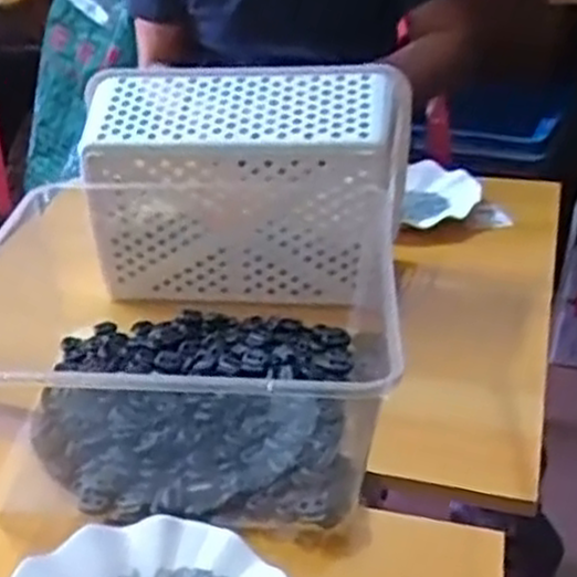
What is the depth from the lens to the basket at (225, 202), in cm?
80.2
